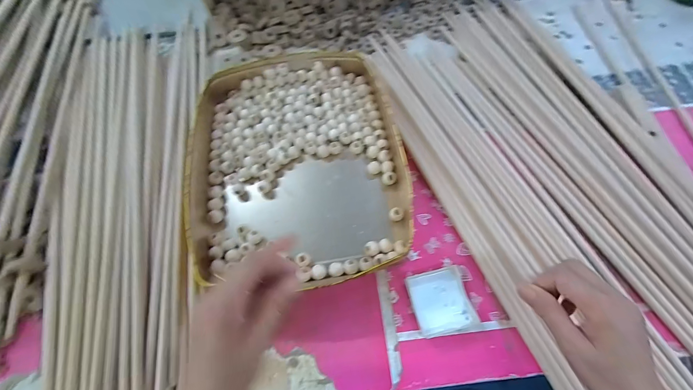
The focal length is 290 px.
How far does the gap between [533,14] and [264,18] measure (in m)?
0.54

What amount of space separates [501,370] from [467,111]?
1.261 feet

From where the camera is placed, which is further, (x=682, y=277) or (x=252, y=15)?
(x=252, y=15)

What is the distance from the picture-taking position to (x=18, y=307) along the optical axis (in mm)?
368

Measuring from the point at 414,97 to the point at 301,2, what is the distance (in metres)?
0.32

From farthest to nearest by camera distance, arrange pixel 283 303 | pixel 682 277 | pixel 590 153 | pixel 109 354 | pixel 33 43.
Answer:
pixel 33 43
pixel 590 153
pixel 682 277
pixel 109 354
pixel 283 303

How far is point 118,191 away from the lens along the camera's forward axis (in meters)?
0.43

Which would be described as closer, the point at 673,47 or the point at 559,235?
the point at 559,235

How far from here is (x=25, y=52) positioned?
522mm

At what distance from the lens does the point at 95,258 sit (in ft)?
1.25

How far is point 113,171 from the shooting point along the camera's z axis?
1.440 feet

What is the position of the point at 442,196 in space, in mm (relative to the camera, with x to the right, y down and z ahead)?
(143, 2, 436)

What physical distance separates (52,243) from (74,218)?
0.04 m

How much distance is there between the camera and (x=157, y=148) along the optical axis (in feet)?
1.52

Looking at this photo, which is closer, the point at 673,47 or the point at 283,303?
the point at 283,303

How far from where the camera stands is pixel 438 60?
551 millimetres

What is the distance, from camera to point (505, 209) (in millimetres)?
421

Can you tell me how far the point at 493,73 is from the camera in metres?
0.53

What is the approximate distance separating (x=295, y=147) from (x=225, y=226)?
0.524 feet

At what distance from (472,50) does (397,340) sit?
52.0 cm

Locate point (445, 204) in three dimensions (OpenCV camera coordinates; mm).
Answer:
(146, 14, 432)

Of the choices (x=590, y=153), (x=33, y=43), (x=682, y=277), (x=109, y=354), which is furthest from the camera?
(x=33, y=43)

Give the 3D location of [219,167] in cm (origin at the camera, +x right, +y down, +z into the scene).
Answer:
(-19.8, -4.3, 45.6)
